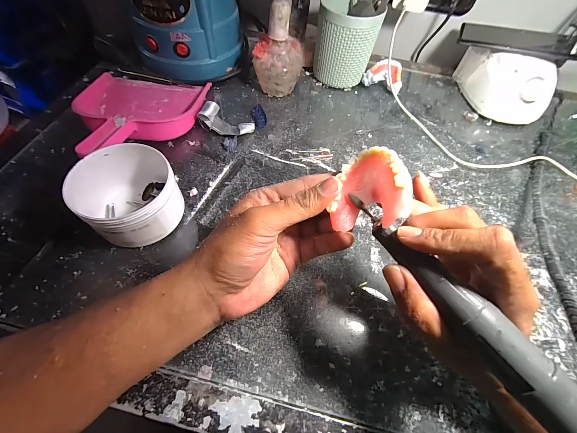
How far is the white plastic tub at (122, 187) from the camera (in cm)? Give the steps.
Edges: (62, 196), (183, 196)
Real size: about 12.5 cm
Size in the image = 183 - 62 = 121 px
Focal length: about 270 px
Distance from the camera = focal length * real size / size in the image = 270 * 12.5 / 121 = 27.9 cm
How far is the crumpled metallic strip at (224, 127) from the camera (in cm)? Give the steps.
Edges: (202, 106), (252, 132)
Real size: about 7.8 cm
Size in the image = sqrt((252 - 202)^2 + (132 - 106)^2) = 56 px
Distance from the camera = focal length * real size / size in the image = 270 * 7.8 / 56 = 37.6 cm
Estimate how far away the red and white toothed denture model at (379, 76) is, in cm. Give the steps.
Edges: (361, 80), (401, 80)
Real size: about 6.8 cm
Size in the image = 401 - 361 = 40 px
Distance from the camera = focal length * real size / size in the image = 270 * 6.8 / 40 = 45.9 cm
